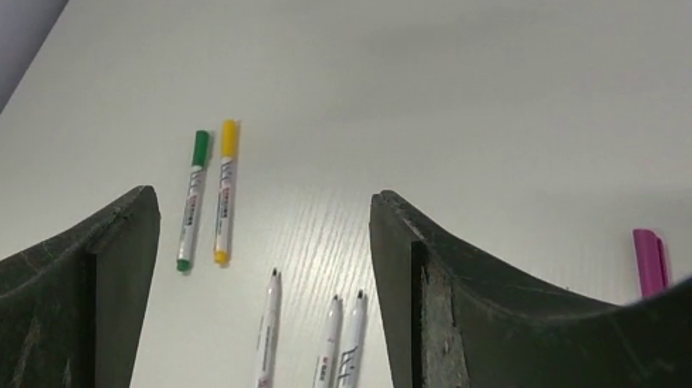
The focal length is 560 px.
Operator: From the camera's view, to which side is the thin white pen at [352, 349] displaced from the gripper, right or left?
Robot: Right
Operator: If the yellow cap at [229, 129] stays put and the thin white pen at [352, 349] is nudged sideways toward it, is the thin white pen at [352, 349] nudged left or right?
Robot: Left
